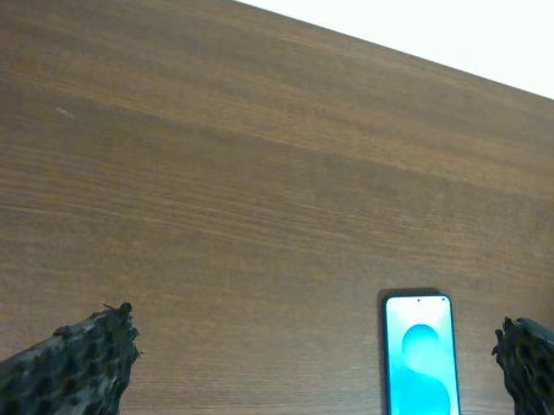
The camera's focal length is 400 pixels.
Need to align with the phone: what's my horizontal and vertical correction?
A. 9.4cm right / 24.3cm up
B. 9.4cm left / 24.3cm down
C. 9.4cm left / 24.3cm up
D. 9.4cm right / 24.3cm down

D.

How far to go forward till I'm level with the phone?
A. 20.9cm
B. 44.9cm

A.

